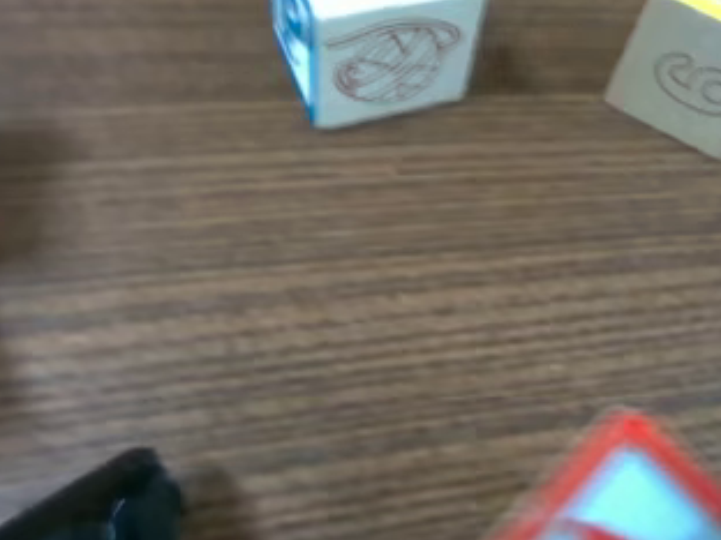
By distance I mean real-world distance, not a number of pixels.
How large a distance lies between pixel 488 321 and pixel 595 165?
0.043 meters

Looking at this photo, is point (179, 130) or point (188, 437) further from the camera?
point (179, 130)

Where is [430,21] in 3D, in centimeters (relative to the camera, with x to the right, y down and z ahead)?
(1.2, -4.3, 12.6)

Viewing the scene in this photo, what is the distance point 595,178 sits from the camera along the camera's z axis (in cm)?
14.2

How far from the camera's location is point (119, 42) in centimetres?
15.4

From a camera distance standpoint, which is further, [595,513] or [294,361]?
[294,361]

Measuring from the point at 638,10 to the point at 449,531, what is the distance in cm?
12.7

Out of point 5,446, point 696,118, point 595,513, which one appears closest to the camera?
point 595,513

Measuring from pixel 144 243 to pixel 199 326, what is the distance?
0.018 m

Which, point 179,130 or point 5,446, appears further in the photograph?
point 179,130

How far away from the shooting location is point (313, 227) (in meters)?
0.134

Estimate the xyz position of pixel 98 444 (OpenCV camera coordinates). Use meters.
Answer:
(-0.036, 0.024, 0.114)

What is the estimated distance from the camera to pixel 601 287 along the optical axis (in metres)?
0.130

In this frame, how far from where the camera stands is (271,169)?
0.140 m

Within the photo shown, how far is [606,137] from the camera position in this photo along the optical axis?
0.147m

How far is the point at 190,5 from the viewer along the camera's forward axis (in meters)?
0.160

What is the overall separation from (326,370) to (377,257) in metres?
0.022

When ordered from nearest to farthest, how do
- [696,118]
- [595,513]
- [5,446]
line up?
[595,513] → [5,446] → [696,118]

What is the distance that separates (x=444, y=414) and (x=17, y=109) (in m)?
0.094

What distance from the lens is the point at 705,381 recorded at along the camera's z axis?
0.397ft

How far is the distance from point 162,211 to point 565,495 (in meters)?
0.084

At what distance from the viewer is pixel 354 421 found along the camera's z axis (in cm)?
11.7

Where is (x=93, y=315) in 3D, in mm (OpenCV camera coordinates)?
(-41, 7, 124)
